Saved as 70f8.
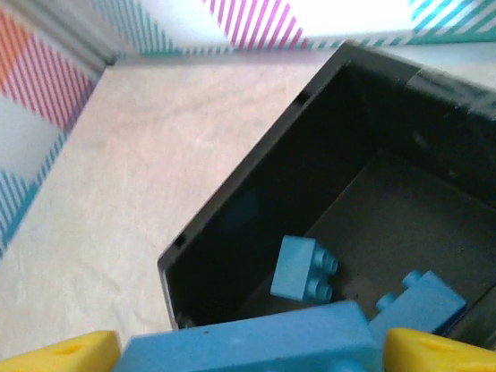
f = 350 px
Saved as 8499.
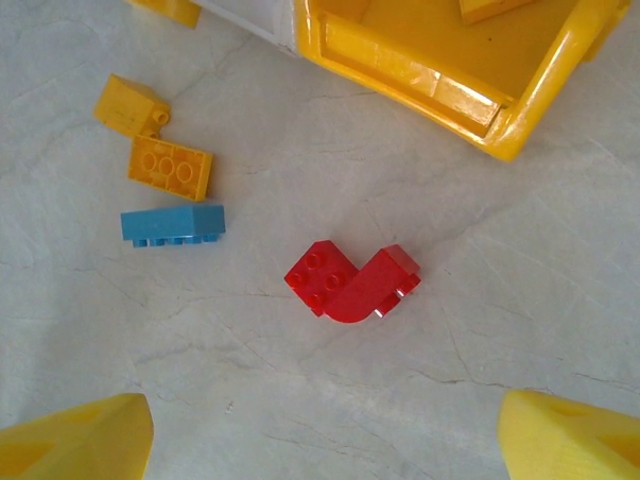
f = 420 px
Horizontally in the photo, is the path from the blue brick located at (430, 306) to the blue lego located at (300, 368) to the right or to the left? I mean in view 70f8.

Left

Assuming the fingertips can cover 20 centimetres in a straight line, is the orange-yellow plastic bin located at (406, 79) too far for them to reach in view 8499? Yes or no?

No

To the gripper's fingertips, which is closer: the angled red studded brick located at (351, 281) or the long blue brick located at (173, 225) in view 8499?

The angled red studded brick

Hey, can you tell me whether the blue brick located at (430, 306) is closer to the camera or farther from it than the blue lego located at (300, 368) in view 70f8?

Farther

